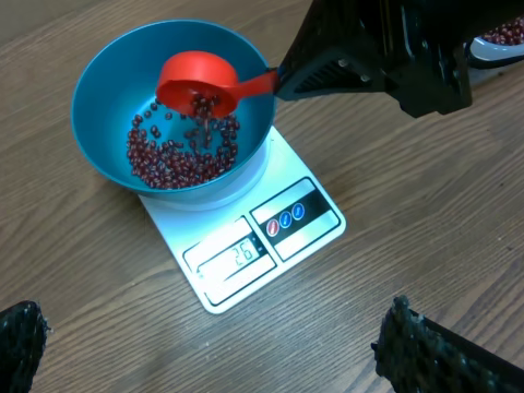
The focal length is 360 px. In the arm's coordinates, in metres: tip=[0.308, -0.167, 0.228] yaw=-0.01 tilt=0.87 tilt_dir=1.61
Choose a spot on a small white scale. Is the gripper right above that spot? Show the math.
Small white scale: pixel (248, 246)
Spot straight below the gripper: (231, 344)
Error right in the picture ≈ 0.016 m
Error up in the picture ≈ 0.082 m
Picture right, in the arm's axes = (cos(yaw), sin(yaw)) = (cos(-0.01), sin(-0.01)) = (1.000, -0.010)
Picture up, in the arm's axes = (-sin(yaw), cos(yaw)) = (0.010, 1.000)
Move = error right × picture right + error up × picture up = 0.016 × (1.000, -0.010) + 0.082 × (0.010, 1.000) = (0.017, 0.082) m
Target = tip + move = (0.308, -0.167) + (0.017, 0.082) = (0.325, -0.085) m
Distance to move = √(0.017² + 0.082²) = 0.084 m
Lined up (within 0.02 m)? 0.084 ≥ 0.02, so no
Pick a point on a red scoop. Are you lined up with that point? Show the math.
Red scoop: pixel (199, 81)
Spot straight below the gripper: (231, 344)
Error right in the picture ≈ -0.019 m
Error up in the picture ≈ 0.167 m
Picture right, in the arm's axes = (cos(yaw), sin(yaw)) = (cos(-0.01), sin(-0.01)) = (1.000, -0.010)
Picture up, in the arm's axes = (-sin(yaw), cos(yaw)) = (0.010, 1.000)
Move = error right × picture right + error up × picture up = -0.019 × (1.000, -0.010) + 0.167 × (0.010, 1.000) = (-0.017, 0.167) m
Target = tip + move = (0.308, -0.167) + (-0.017, 0.167) = (0.291, 0.000) m
Distance to move = √((-0.017)² + 0.167²) = 0.168 m
Lined up (within 0.02 m)? 0.168 ≥ 0.02, so no
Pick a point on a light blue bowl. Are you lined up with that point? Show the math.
Light blue bowl: pixel (103, 104)
Spot straight below the gripper: (231, 344)
Error right in the picture ≈ -0.113 m
Error up in the picture ≈ 0.197 m
Picture right, in the arm's axes = (cos(yaw), sin(yaw)) = (cos(-0.01), sin(-0.01)) = (1.000, -0.010)
Picture up, in the arm's axes = (-sin(yaw), cos(yaw)) = (0.010, 1.000)
Move = error right × picture right + error up × picture up = -0.113 × (1.000, -0.010) + 0.197 × (0.010, 1.000) = (-0.111, 0.198) m
Target = tip + move = (0.308, -0.167) + (-0.111, 0.198) = (0.197, 0.031) m
Distance to move = √((-0.111)² + 0.198²) = 0.227 m
Lined up (within 0.02 m)? 0.227 ≥ 0.02, so no
